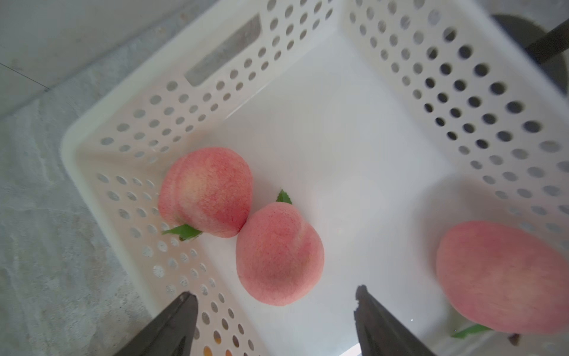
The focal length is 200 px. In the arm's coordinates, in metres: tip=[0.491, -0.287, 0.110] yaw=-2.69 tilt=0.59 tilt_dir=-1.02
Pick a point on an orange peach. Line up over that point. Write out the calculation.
Orange peach: pixel (279, 242)
Going straight down, the gripper lands at: (280, 278)
Gap right in the picture ≈ -0.001 m
Gap up in the picture ≈ 0.019 m
Picture right, in the arm's axes = (cos(yaw), sin(yaw)) = (cos(-2.69), sin(-2.69)) = (-0.900, -0.436)
Picture up, in the arm's axes = (-sin(yaw), cos(yaw)) = (0.436, -0.900)
Move = gap right × picture right + gap up × picture up = -0.001 × (-0.900, -0.436) + 0.019 × (0.436, -0.900) = (0.009, -0.017) m
New position = tip + move = (0.491, -0.287) + (0.009, -0.017) = (0.500, -0.304) m
Distance to move = √(0.009² + (-0.017)²) = 0.019 m
Already lined up (within 0.02 m)? 0.019 < 0.02, so yes
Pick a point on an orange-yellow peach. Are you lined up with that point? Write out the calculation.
Orange-yellow peach: pixel (206, 192)
Going straight down, the gripper lands at: (280, 278)
Gap right in the picture ≈ -0.047 m
Gap up in the picture ≈ 0.050 m
Picture right, in the arm's axes = (cos(yaw), sin(yaw)) = (cos(-2.69), sin(-2.69)) = (-0.900, -0.436)
Picture up, in the arm's axes = (-sin(yaw), cos(yaw)) = (0.436, -0.900)
Move = gap right × picture right + gap up × picture up = -0.047 × (-0.900, -0.436) + 0.050 × (0.436, -0.900) = (0.064, -0.025) m
New position = tip + move = (0.491, -0.287) + (0.064, -0.025) = (0.555, -0.312) m
Distance to move = √(0.064² + (-0.025)²) = 0.069 m
Lined up (within 0.02 m)? 0.069 ≥ 0.02, so no
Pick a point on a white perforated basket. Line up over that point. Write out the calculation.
White perforated basket: pixel (388, 109)
Going straight down, the gripper lands at: (280, 278)
Gap right in the picture ≈ 0.097 m
Gap up in the picture ≈ 0.124 m
Picture right, in the arm's axes = (cos(yaw), sin(yaw)) = (cos(-2.69), sin(-2.69)) = (-0.900, -0.436)
Picture up, in the arm's axes = (-sin(yaw), cos(yaw)) = (0.436, -0.900)
Move = gap right × picture right + gap up × picture up = 0.097 × (-0.900, -0.436) + 0.124 × (0.436, -0.900) = (-0.033, -0.154) m
New position = tip + move = (0.491, -0.287) + (-0.033, -0.154) = (0.458, -0.441) m
Distance to move = √((-0.033)² + (-0.154)²) = 0.157 m
Already lined up (within 0.02 m)? 0.157 ≥ 0.02, so no
